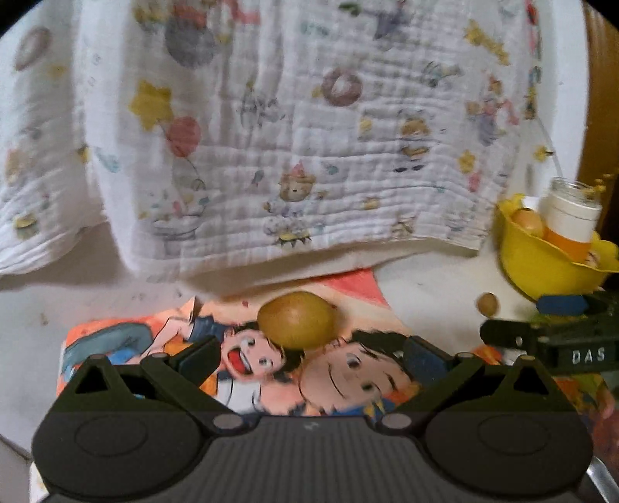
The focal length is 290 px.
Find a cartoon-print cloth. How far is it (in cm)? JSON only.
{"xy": [231, 133], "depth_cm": 17.9}
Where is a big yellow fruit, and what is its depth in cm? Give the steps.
Location: (297, 320)
Opposite edges: (257, 321), (336, 319)
Size in the image = sqrt((336 - 257)^2 + (321 - 319)^2) = 79 px
Physical size: about 7.2 cm
Depth = focal length * physical size / size in the image = 290 * 7.2 / 79 = 26.4 cm
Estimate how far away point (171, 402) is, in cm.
6.7
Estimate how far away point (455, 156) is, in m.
0.262
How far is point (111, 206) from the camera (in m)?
0.153
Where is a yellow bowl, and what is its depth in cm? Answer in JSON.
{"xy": [536, 266], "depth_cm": 27.5}
